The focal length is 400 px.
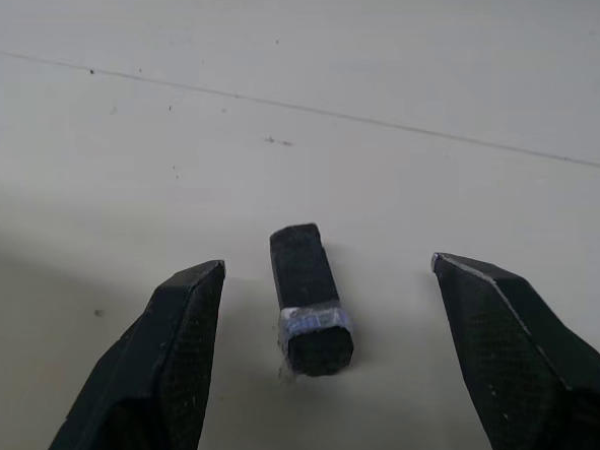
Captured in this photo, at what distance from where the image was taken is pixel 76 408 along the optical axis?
2.27 inches

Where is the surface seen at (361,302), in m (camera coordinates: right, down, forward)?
(0.018, 0.022, 0.114)

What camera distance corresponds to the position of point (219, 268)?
0.333ft

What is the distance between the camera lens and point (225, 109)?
0.179m

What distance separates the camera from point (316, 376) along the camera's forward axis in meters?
0.100

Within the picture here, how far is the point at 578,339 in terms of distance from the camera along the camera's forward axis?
0.210 ft

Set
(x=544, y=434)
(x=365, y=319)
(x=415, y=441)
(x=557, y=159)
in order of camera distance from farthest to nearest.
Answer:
(x=557, y=159) > (x=365, y=319) > (x=415, y=441) > (x=544, y=434)

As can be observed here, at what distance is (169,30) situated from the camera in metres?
0.220

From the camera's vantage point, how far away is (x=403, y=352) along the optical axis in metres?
0.103

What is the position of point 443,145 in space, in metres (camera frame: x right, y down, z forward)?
(0.059, -0.033, 0.166)

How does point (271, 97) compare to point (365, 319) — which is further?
point (271, 97)

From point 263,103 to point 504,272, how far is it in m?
0.133

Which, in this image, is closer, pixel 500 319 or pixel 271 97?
pixel 500 319

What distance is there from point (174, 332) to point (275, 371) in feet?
0.145

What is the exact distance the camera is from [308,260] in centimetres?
10.7

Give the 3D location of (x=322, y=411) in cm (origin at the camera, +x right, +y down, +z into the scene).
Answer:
(0.5, 4.5, 9.6)

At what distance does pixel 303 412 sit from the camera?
0.096 meters

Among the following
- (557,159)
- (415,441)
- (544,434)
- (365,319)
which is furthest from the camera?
(557,159)

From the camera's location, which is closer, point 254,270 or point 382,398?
point 382,398

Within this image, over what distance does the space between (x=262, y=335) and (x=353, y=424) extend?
0.032 metres

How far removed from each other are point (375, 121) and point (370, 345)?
0.340 feet

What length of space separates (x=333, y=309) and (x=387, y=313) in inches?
0.83

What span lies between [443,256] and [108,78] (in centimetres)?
17.8
